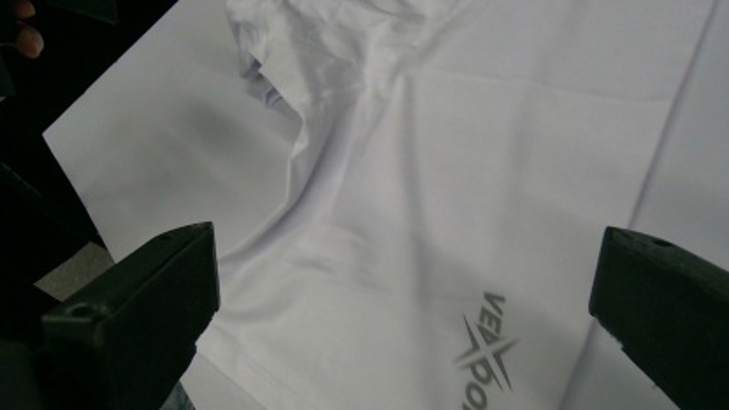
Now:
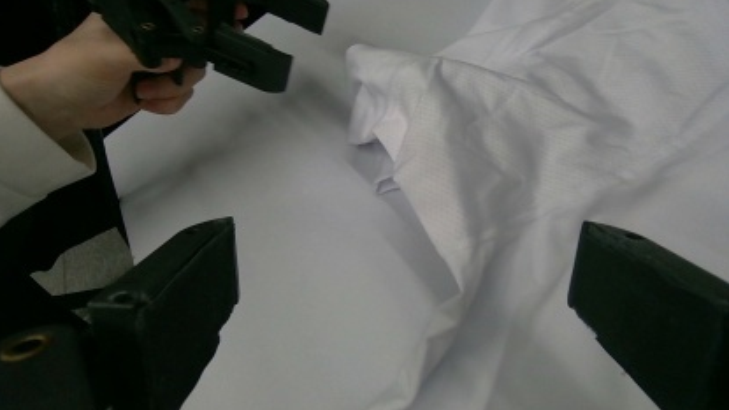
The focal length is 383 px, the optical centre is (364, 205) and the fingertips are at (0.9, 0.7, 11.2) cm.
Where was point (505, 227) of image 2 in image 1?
[342, 92]
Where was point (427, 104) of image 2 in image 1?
[276, 19]
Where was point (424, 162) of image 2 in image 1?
[279, 58]
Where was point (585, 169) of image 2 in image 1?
[392, 46]
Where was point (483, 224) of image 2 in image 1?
[322, 87]
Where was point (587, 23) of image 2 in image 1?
out of view
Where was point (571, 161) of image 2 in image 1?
[383, 43]
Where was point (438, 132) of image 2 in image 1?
[285, 35]
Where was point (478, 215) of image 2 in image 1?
[317, 81]
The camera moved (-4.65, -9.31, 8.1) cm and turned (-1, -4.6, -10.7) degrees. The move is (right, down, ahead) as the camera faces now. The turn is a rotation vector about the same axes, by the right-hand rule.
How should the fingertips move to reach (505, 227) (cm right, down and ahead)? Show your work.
Same point in image 1: (342, 92)
Lens distortion: small
With the camera's turn undone = (342, 92) rotated by (1, 4.6, 10.7) degrees = (395, 85)
Parallax in y = 85 - 227 = -142 px
Pixels from centre = 85 - 205 = -120 px
Depth = (focal length * move down - pixels from centre * move ahead) / parallax = (383 * (-9.31) - (-120) * 8.1) / (-142) = (-3565.73 - (-972)) / (-142) = -2593.73 / (-142) = 18.3 cm
Right of the camera = (x - centre x) * depth / focal length = (505 - 364) * 18.3 / 383 = 6.7 cm
Down from the camera = (y - centre y) * depth / focal length = (227 - 205) * 18.3 / 383 = 1.1 cm
Offset = (right, down, depth) - fingertips = (6.7, 1.1, 18.3) - (0.9, 0.7, 11.2) = (5.8, 0.4, 7.1) cm
Between the fingers? no
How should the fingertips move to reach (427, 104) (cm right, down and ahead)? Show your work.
Same point in image 1: (276, 19)
Lens distortion: small
With the camera's turn undone = (276, 19) rotated by (1, 4.6, 10.7) degrees = (343, 3)
Parallax in y = 3 - 104 = -101 px
Pixels from centre = 3 - 205 = -202 px
Depth = (focal length * move down - pixels from centre * move ahead) / parallax = (383 * (-9.31) - (-202) * 8.1) / (-101) = (-3565.73 - (-1636.2)) / (-101) = -1929.53 / (-101) = 19.1 cm
Right of the camera = (x - centre x) * depth / focal length = (427 - 364) * 19.1 / 383 = 3.1 cm
Down from the camera = (y - centre y) * depth / focal length = (104 - 205) * 19.1 / 383 = -5.0 cm
Offset = (right, down, depth) - fingertips = (3.1, -5.0, 19.1) - (0.9, 0.7, 11.2) = (2.2, -5.7, 7.9) cm
Between the fingers? no
